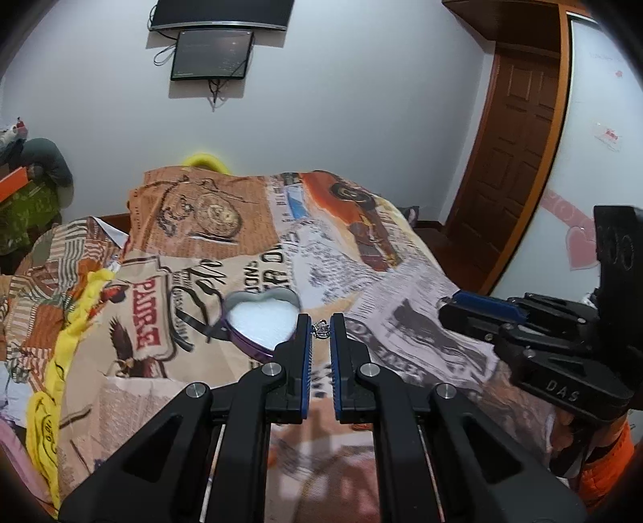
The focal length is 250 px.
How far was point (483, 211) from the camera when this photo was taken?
5.628 feet

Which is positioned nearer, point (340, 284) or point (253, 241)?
point (340, 284)

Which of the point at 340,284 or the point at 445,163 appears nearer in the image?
the point at 340,284

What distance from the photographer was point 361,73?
1181 millimetres

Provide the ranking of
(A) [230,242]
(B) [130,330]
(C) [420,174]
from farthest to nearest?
(C) [420,174] > (A) [230,242] > (B) [130,330]

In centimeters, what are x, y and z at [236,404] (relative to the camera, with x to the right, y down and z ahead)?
(-2.5, 4.3, 6.0)

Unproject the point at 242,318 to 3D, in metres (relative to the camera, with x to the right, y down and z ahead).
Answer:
(-0.098, 0.073, 0.288)

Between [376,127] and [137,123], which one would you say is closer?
[137,123]

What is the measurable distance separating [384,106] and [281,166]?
0.797 m

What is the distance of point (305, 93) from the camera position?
117.1 cm

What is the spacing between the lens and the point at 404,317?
1.099ft

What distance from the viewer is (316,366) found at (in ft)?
0.800

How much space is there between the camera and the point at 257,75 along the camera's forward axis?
3.327 feet

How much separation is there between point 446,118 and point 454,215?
88.1 cm

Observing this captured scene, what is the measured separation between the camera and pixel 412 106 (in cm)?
142.2

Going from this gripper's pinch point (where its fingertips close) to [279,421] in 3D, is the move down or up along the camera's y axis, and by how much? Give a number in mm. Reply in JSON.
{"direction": "down", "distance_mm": 17}

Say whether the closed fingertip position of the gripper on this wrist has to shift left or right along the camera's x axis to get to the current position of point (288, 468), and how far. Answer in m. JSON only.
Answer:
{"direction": "left", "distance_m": 0.027}

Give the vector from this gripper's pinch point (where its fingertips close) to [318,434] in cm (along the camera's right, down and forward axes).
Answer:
(-0.3, 11.4, 4.1)

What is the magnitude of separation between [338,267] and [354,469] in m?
0.316

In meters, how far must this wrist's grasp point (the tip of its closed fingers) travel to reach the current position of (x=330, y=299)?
0.229

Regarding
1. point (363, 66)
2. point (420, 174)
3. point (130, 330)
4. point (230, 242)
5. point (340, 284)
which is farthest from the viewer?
point (420, 174)

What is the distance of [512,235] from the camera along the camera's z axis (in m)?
0.990

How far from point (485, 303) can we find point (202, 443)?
17.9 cm

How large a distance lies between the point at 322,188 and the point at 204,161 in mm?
815

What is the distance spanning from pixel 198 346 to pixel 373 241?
0.469m

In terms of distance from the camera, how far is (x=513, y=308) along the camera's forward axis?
5.17 inches

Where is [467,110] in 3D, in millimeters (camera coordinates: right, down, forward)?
(1249, -1277, 1571)
